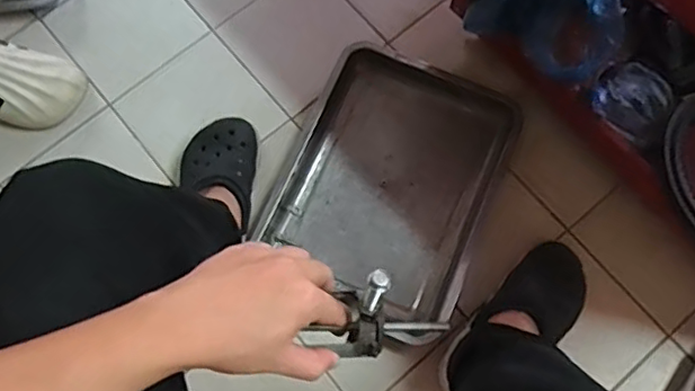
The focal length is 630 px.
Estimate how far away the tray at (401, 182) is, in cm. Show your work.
Opposite edges: (428, 65), (324, 346)
Real size ≈ 44.5 cm
Size in pixels = √((428 − 324)² + (346 − 65)²) = 300 px
Distance from the camera = focal length × real size / size in pixels = 630 × 44.5 / 300 = 93.5 cm
